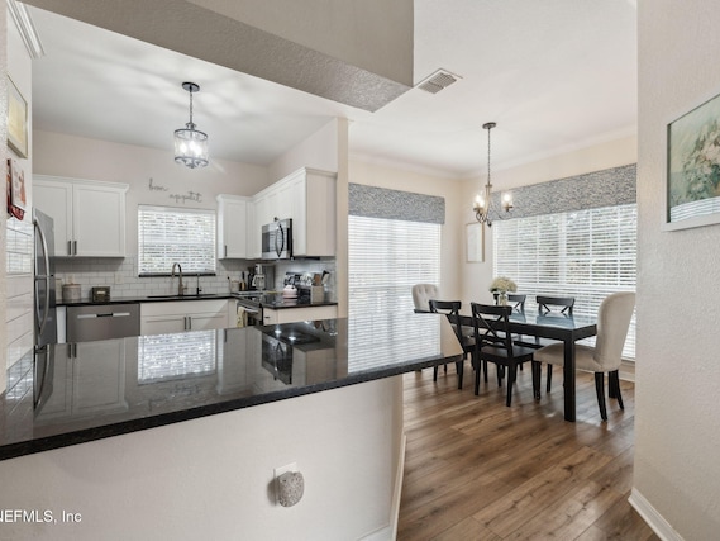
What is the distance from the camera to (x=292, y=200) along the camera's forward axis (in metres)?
3.67

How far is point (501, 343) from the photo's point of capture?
11.0 feet

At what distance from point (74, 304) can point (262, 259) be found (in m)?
1.99

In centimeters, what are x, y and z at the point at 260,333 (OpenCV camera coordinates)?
(-49, 31, 168)

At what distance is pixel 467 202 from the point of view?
226 inches

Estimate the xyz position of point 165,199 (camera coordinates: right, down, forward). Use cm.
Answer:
(-246, -89, 426)

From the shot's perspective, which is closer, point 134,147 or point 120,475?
point 120,475

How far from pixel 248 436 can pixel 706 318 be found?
1840mm

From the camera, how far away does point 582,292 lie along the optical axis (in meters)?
4.30

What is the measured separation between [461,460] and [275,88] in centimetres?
307

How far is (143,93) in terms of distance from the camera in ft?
9.32

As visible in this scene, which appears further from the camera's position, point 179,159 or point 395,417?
point 179,159

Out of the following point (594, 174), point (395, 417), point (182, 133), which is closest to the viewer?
point (395, 417)

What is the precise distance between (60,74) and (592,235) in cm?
541

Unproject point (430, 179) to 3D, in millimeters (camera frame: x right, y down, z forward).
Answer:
(1108, -1438, 5535)

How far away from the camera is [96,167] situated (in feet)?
12.6

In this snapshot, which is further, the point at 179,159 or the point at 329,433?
the point at 179,159

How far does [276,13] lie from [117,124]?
339 cm

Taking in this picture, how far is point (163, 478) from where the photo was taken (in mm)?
964

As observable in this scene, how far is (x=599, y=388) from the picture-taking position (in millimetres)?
2846

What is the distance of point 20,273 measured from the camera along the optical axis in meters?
1.66

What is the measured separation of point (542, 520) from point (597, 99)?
3.37 meters

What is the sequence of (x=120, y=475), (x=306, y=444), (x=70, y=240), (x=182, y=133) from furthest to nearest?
(x=70, y=240), (x=182, y=133), (x=306, y=444), (x=120, y=475)
